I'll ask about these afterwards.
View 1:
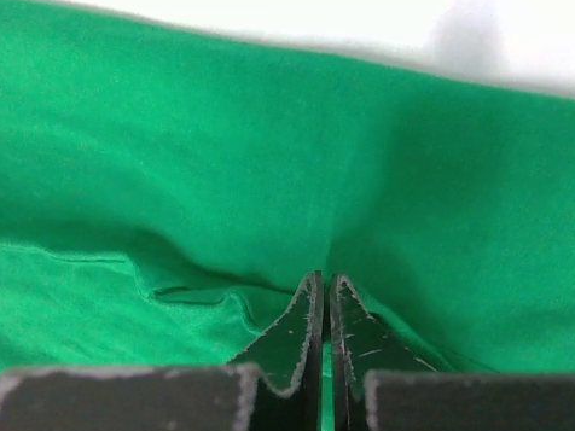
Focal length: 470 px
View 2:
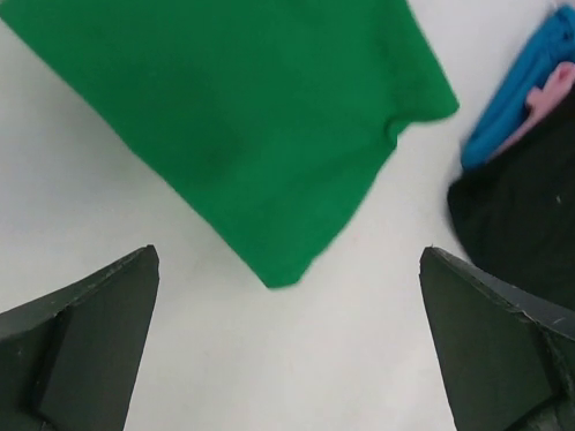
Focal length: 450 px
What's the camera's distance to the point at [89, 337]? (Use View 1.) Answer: 9.4 inches.
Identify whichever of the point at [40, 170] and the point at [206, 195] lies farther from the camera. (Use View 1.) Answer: The point at [40, 170].
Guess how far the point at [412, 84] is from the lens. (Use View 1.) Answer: 5.5 inches.
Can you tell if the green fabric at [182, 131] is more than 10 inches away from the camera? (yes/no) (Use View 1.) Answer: No.
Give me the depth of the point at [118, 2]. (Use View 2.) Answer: 8.8 inches.
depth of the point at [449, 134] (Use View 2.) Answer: 16.8 inches.
